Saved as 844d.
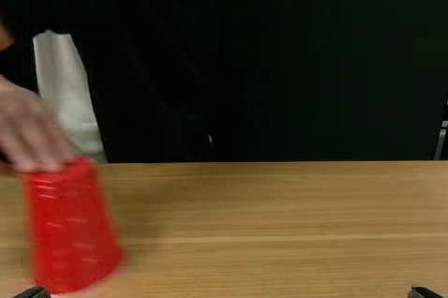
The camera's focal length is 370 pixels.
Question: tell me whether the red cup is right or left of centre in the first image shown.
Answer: Left.

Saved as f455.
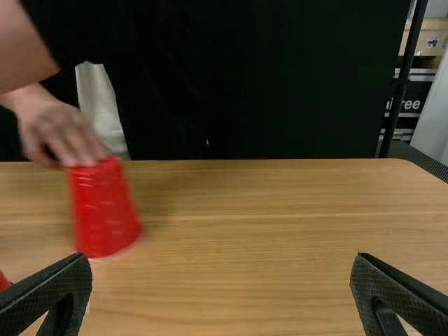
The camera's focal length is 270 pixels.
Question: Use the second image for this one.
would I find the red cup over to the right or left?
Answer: Left.

